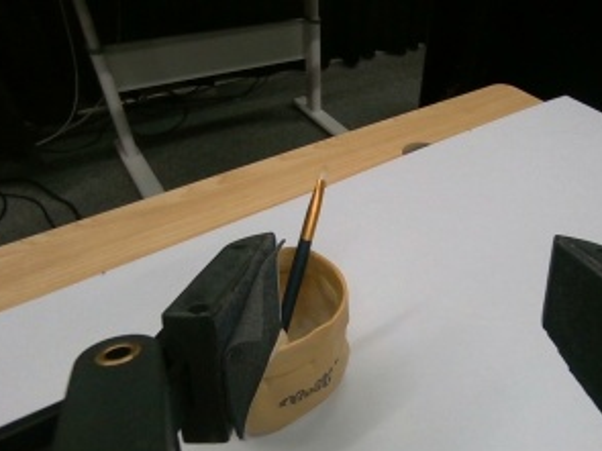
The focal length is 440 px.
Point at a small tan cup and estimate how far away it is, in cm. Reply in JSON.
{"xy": [309, 345], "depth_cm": 21.8}
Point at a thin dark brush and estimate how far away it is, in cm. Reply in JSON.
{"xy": [303, 254], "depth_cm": 25.0}
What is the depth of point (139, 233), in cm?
39.3
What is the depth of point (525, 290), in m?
0.35
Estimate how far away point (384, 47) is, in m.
2.39
